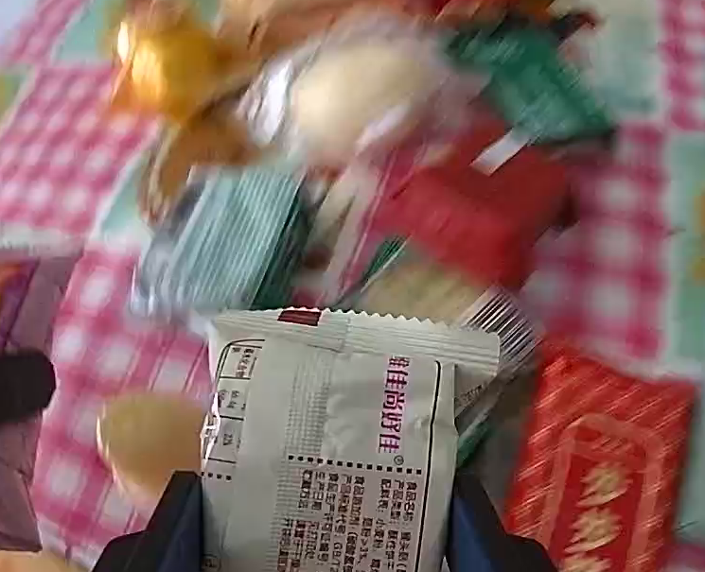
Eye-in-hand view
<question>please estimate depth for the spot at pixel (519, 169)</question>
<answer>18.9 centimeters</answer>
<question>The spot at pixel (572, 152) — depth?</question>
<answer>21.1 centimeters</answer>
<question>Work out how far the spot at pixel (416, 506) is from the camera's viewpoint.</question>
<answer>10.4 centimeters</answer>
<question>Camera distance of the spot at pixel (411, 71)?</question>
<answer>21.2 centimeters</answer>
